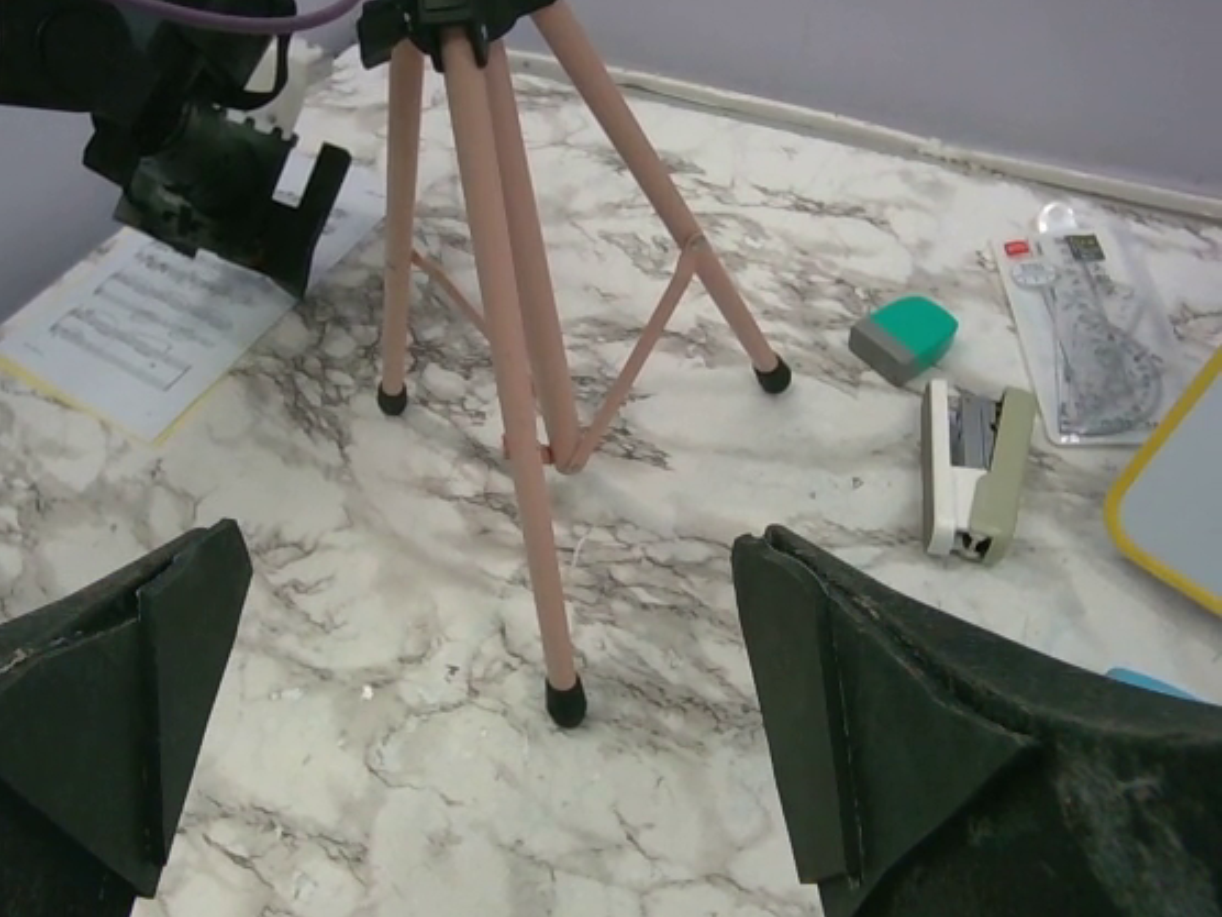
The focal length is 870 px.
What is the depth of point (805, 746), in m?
0.115
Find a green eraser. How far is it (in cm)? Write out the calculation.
Location: (902, 339)
Edges: (873, 366), (935, 304)
Span in pixels = sqrt((935 - 873)**2 + (366 - 304)**2) = 88 px
True span ~ 5.5 cm
Distance = focal length * true span / span in pixels = 870 * 5.5 / 88 = 54.4 cm
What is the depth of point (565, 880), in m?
0.382
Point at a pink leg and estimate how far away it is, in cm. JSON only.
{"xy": [409, 67], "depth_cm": 30.7}
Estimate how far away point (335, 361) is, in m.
0.609
